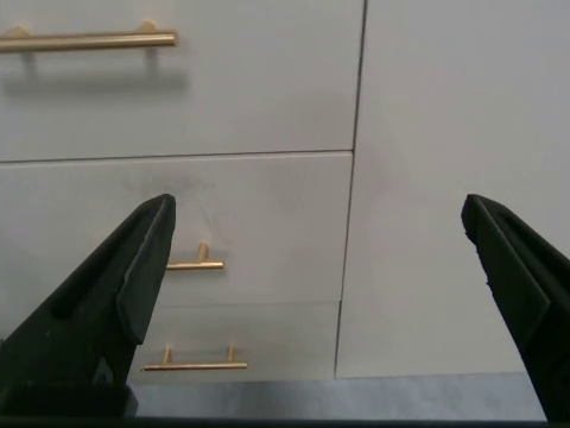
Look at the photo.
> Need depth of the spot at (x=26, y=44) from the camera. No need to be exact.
Looks like 9 inches.
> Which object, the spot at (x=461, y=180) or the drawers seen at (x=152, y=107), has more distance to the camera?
The more distant is the spot at (x=461, y=180).
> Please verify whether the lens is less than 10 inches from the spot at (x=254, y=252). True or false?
False
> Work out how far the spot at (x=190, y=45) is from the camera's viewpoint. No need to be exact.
10 inches or so.
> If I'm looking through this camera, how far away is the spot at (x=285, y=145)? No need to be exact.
Depth: 13 inches.
